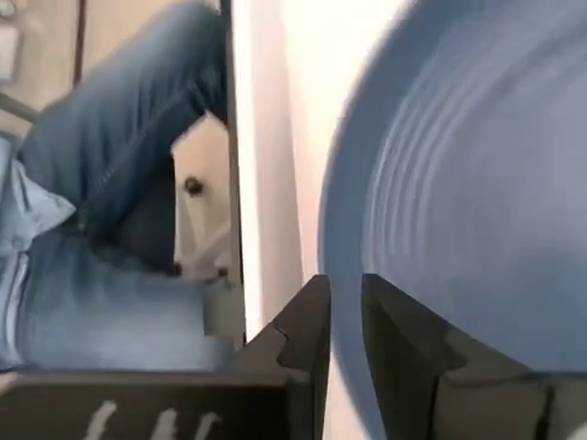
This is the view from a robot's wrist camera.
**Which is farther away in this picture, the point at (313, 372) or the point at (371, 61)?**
The point at (371, 61)

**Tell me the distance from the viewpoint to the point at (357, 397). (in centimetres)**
17.1 cm

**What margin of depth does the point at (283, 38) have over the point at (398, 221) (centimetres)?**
4.7 cm

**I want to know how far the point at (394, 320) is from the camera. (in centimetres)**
7.6 cm

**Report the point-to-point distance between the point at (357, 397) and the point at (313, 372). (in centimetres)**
12.5 cm

